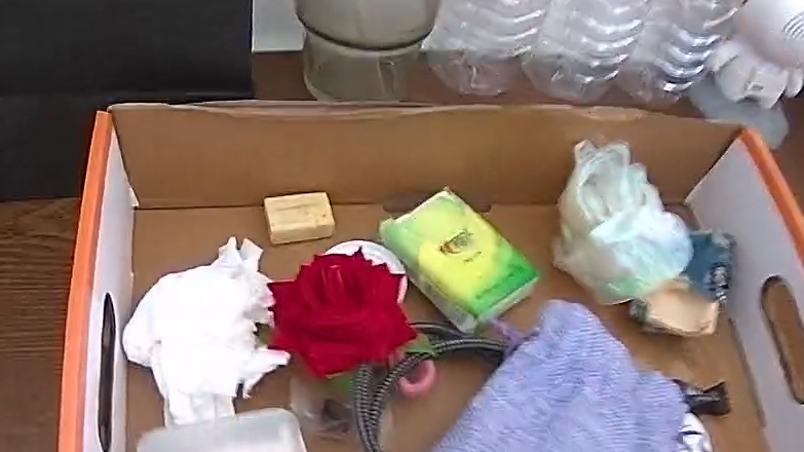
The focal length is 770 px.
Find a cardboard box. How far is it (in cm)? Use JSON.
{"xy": [97, 356], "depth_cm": 28.5}
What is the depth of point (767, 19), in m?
0.378
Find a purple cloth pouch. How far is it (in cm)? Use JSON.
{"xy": [546, 449], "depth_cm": 28.9}
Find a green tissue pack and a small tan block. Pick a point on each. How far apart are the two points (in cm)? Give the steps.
Green tissue pack: at (454, 259), depth ≈ 35.1 cm
Small tan block: at (298, 219), depth ≈ 37.3 cm
Gap across the image ≈ 7.5 cm
Depth gap = 37.3 − 35.1 = 2.2 cm
Straight-line distance = √(gap across the image² + depth gap²) = √(7.5² + 2.2²) = 7.8 cm
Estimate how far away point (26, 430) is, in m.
0.326
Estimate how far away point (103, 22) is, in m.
0.308
